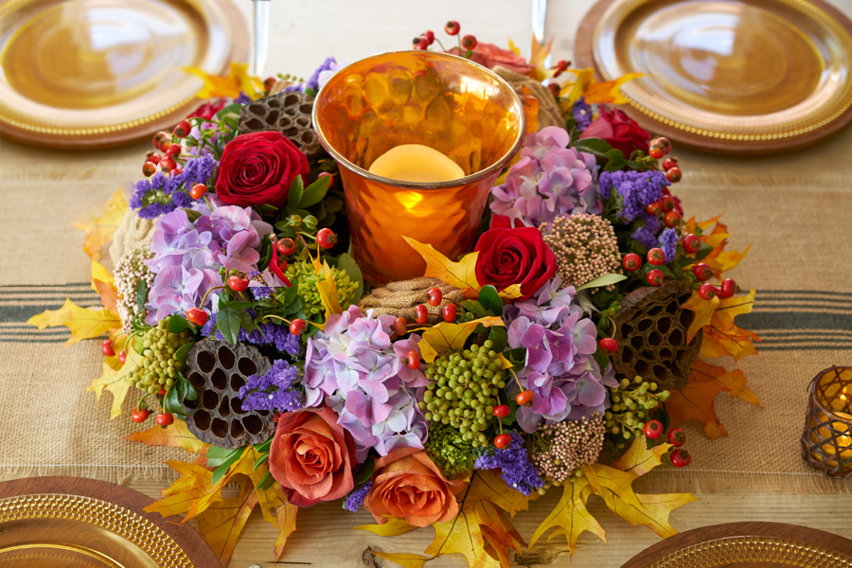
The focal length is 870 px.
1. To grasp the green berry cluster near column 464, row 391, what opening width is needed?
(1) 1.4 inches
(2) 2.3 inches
2
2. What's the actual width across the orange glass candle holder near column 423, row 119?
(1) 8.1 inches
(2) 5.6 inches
2
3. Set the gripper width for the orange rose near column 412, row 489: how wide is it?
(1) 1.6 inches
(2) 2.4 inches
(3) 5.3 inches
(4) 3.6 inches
2
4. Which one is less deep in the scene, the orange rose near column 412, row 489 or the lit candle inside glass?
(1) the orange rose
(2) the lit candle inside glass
1
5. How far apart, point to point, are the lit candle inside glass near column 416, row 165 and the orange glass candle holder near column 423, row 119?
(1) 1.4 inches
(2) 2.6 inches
1
